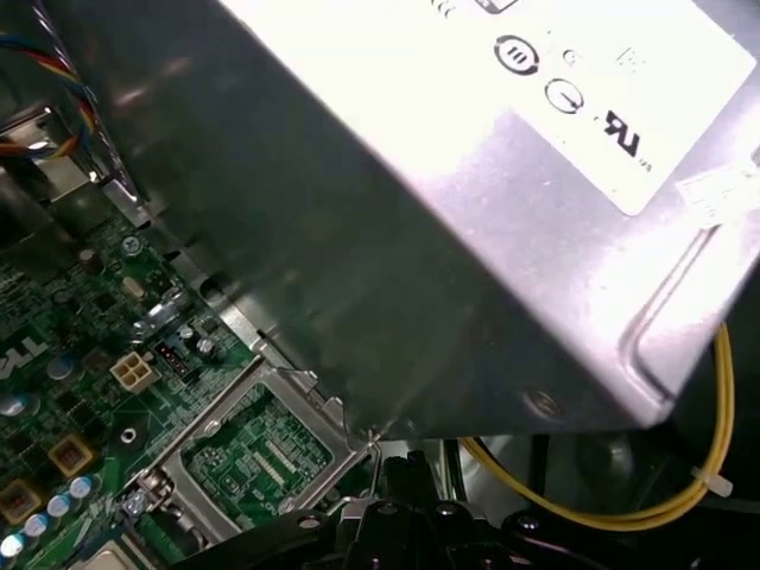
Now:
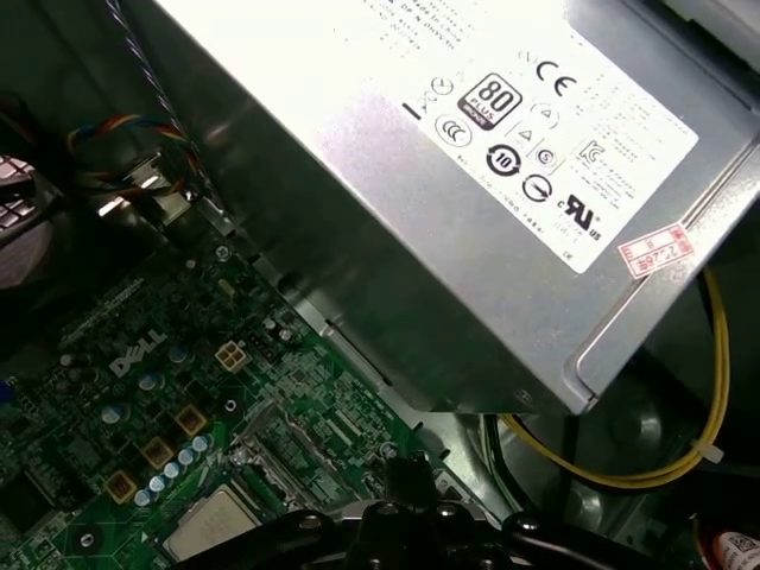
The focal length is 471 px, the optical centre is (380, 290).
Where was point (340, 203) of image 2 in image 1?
[274, 106]
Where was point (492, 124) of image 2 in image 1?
[498, 8]
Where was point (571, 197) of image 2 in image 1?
[610, 114]
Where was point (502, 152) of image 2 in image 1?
[515, 45]
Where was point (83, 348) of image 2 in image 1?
out of view
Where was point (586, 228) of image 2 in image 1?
[632, 155]
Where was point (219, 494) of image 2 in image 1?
[103, 555]
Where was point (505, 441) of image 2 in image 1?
[467, 475]
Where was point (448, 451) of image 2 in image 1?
hidden
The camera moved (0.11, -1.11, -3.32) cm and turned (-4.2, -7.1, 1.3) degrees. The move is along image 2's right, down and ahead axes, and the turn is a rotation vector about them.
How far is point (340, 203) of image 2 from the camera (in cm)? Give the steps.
Match in image 1: (274, 106)
Lens distortion: small
With the camera's turn undone = (274, 106) rotated by (4.2, 7.1, -1.3) degrees = (327, 71)
Shift in y = 71 - 203 = -132 px
Pixels from centre = 71 - 290 = -219 px
Depth = (focal length · move down - pixels from centre · move ahead) / shift = (471 · (-1.11) - (-219) · (-3.32)) / (-132) = (-522.81 - 727.08) / (-132) = -1249.89 / (-132) = 9.5 cm
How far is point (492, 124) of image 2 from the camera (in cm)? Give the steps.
Match in image 1: (498, 8)
Lens distortion: small
With the camera's turn undone = (498, 8) rotated by (4.2, 7.1, -1.3) degrees = (563, -58)
Shift in y = -58 - 124 = -182 px
Pixels from centre = -58 - 290 = -348 px
Depth = (focal length · move down - pixels from centre · move ahead) / shift = (471 · (-1.11) - (-348) · (-3.32)) / (-182) = (-522.81 - 1155.36) / (-182) = -1678.17 / (-182) = 9.2 cm
